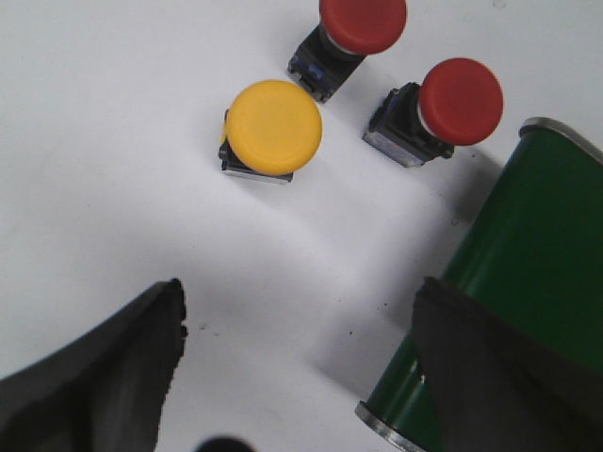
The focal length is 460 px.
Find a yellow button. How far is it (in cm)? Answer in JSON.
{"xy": [273, 120], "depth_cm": 18.5}
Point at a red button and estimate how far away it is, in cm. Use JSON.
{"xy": [365, 27], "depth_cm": 19.6}
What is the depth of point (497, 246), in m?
0.206
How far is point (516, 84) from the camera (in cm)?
29.2
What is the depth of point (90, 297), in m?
0.237
